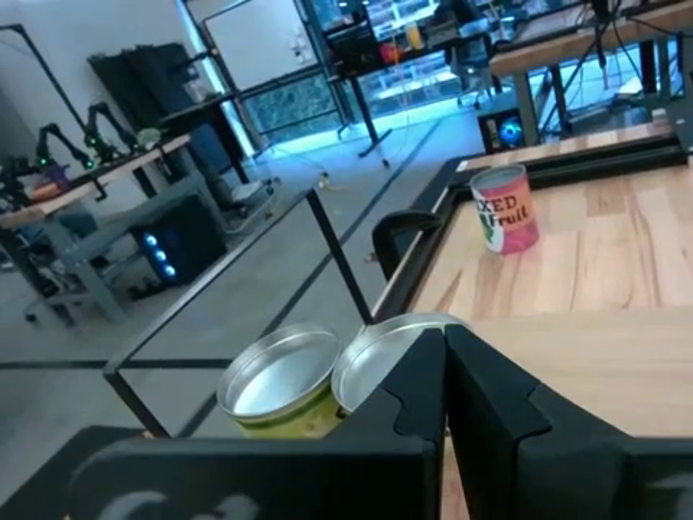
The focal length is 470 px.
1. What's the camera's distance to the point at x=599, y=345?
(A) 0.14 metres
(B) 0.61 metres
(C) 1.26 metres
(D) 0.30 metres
D
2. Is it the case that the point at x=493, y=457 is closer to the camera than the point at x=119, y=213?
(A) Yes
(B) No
A
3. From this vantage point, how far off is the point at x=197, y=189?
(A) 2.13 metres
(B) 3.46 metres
B
